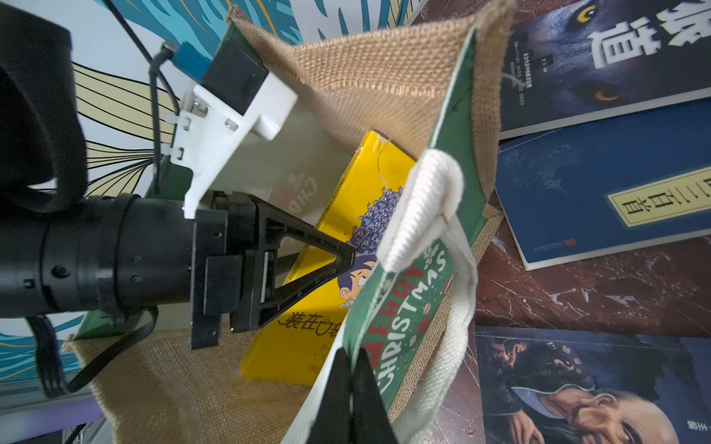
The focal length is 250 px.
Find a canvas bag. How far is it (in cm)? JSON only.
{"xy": [371, 80], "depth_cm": 11.9}
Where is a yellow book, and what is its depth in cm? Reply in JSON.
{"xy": [285, 356], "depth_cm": 20.9}
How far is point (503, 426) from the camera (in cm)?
21.5
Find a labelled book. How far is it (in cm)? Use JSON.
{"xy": [603, 59], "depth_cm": 24.6}
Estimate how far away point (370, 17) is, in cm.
44.1
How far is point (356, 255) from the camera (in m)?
0.206
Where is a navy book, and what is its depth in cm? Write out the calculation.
Pixel: (603, 187)
Edges: (598, 120), (624, 250)
Size in pixels = √((624 - 598)² + (250 - 120)²) = 133 px
Real size ≈ 11.8 cm
Distance = focal length · real size / size in pixels = 250 · 11.8 / 133 = 22.2 cm
